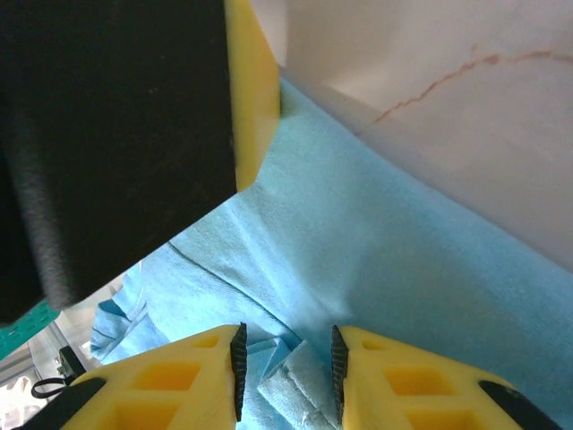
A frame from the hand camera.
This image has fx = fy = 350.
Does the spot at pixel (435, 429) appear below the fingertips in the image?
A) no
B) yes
B
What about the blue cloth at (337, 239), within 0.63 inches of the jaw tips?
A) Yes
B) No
B
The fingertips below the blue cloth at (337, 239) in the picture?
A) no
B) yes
B
